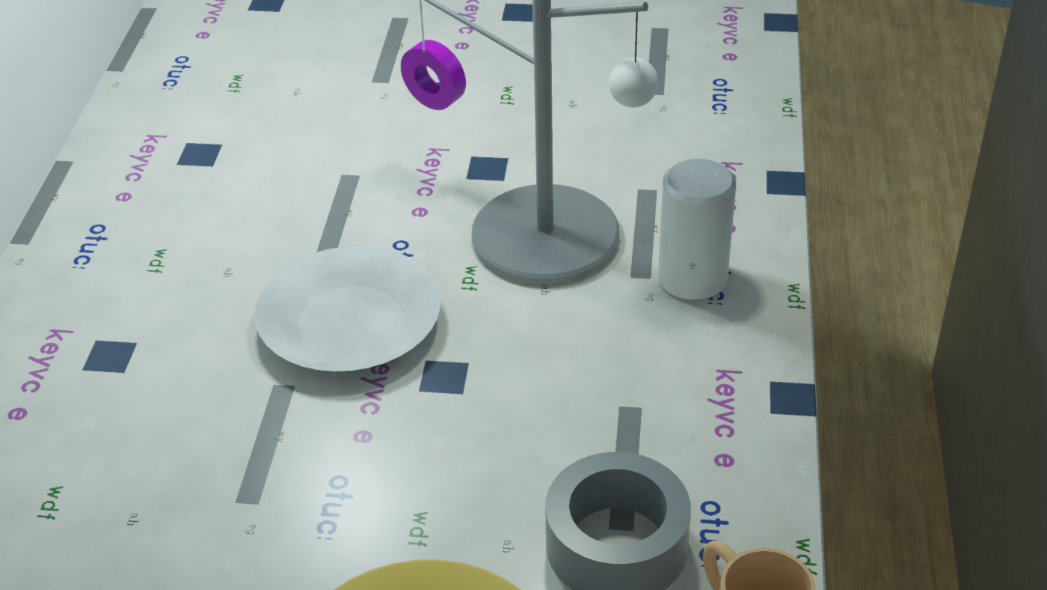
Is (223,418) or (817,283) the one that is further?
(817,283)

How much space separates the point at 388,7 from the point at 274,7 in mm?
138

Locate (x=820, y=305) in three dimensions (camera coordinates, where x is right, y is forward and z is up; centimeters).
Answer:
(54.2, 278.1, -1.8)

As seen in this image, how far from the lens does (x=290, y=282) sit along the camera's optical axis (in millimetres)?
1434

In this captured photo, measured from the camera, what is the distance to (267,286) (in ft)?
4.66

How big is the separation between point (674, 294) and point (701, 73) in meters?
0.38

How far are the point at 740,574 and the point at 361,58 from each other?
863 mm

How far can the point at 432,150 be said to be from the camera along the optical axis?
1.61 m

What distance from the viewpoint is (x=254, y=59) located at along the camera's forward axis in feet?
5.75

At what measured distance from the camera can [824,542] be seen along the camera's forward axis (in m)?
2.37

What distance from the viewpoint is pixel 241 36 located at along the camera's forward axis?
1789 millimetres

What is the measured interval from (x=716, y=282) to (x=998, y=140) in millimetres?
957

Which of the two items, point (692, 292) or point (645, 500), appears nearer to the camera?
point (645, 500)

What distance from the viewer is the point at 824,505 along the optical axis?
7.966 ft

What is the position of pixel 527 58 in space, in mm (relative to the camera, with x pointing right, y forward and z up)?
(4, 1369, 213)

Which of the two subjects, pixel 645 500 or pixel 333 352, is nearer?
pixel 645 500

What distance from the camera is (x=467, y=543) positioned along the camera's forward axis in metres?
1.22
